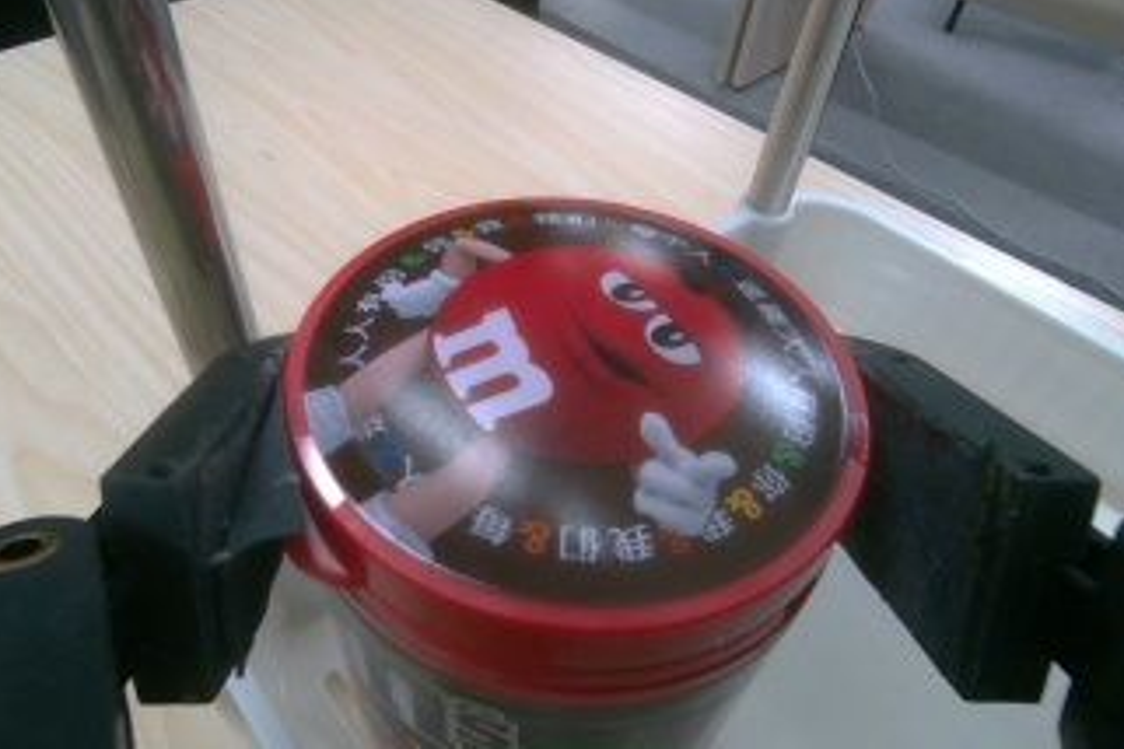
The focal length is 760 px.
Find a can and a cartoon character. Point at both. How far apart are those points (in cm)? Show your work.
Can: at (576, 407), depth ~ 7.5 cm
Cartoon character: at (576, 355), depth ~ 8.0 cm
Gap in the image plane ~ 0.5 cm
Depth gap = 8.0 - 7.5 = 0.5 cm
Distance = sqrt(gap in the image plane**2 + depth gap**2) = sqrt(0.5**2 + 0.5**2) = 0.7 cm
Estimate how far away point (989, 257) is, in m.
0.333
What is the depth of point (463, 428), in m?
0.073
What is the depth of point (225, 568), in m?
0.067
